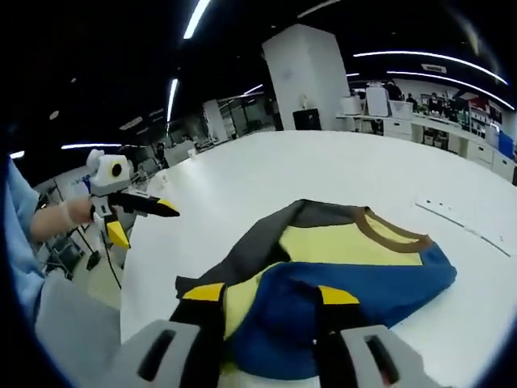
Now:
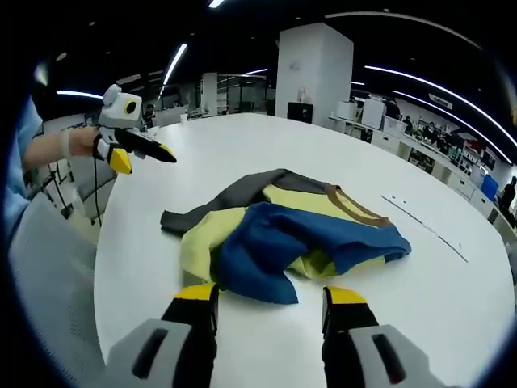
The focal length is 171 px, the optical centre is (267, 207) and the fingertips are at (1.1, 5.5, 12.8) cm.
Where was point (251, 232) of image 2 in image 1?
[269, 309]
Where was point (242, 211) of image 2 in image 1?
[254, 284]
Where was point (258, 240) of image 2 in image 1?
[279, 317]
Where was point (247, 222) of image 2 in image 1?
[262, 298]
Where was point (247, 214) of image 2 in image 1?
[261, 286]
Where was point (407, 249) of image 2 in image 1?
[454, 276]
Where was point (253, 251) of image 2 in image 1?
[273, 332]
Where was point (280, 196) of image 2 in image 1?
[300, 240]
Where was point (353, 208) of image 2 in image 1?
[388, 233]
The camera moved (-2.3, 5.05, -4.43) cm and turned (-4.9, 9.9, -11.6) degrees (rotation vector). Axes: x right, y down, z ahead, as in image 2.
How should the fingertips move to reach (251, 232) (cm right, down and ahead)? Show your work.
Same point in image 1: (269, 309)
Lens distortion: too large to triangulate
Depth by eye ≈ 18.5 cm
Right of the camera = (x - centre x) · depth / focal length = (251 - 267) · 18.5 / 171 = -1.7 cm
Down from the camera = (y - centre y) · depth / focal length = (232 - 207) · 18.5 / 171 = 2.7 cm
From the fingertips = (right, down, depth) - fingertips = (-1.7, 2.7, 18.5) - (1.1, 5.5, 12.8) = (-2.8, -2.8, 5.7) cm
Would closing now pinch that exact spot? no
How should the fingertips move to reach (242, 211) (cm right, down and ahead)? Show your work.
Same point in image 1: (254, 284)
Lens distortion: too large to triangulate
Depth by eye ≈ 20.0 cm
Right of the camera = (x - centre x) · depth / focal length = (242 - 267) · 20.0 / 171 = -2.9 cm
Down from the camera = (y - centre y) · depth / focal length = (211 - 207) · 20.0 / 171 = 0.5 cm
From the fingertips = (right, down, depth) - fingertips = (-2.9, 0.5, 20.0) - (1.1, 5.5, 12.8) = (-4.0, -5.0, 7.2) cm
Would closing now pinch that exact spot? no
